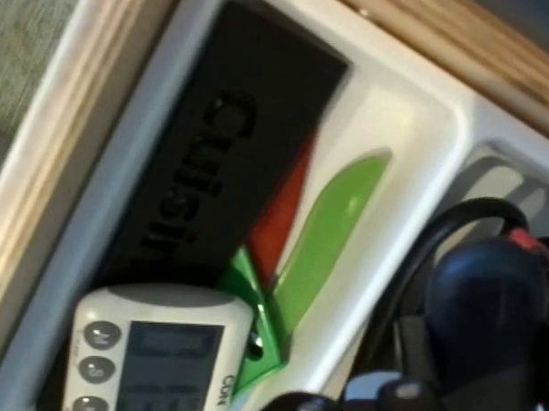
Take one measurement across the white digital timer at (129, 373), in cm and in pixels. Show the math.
Actual size ≈ 6.2 cm
Edge pixels: (67, 366), (234, 387)
Size in pixels = sqrt((234 - 67)^2 + (387 - 366)^2) = 168 px
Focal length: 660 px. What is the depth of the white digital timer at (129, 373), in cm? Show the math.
Depth = focal length * actual size / size in pixels = 660 * 6.2 / 168 = 24.4 cm
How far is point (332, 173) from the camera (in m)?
0.255
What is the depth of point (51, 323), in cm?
22.5
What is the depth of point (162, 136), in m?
0.218
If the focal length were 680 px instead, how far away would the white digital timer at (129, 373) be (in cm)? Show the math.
Depth = focal length * actual size / size in pixels = 680 * 6.2 / 168 = 25.1 cm
